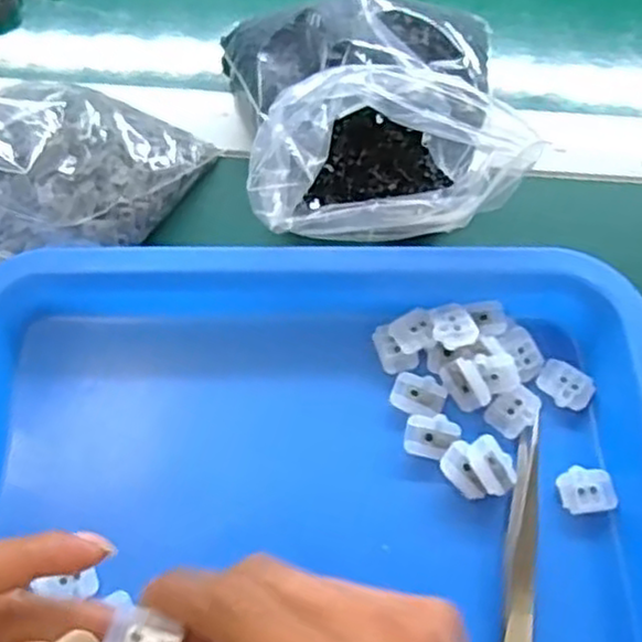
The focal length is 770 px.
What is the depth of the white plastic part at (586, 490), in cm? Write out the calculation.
Edge pixels: (557, 491), (615, 491)
Actual size ≈ 2.3 cm
Apparent size = 615 - 557 = 58 px
Distance from the camera = focal length × actual size / apparent size = 770 × 2.3 / 58 = 30.5 cm
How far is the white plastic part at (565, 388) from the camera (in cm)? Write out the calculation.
Edge pixels: (540, 371), (590, 401)
Actual size ≈ 2.5 cm
Apparent size = √((590 - 540)² + (401 - 371)²) = 58 px
Distance from the camera = focal length × actual size / apparent size = 770 × 2.5 / 58 = 33.2 cm
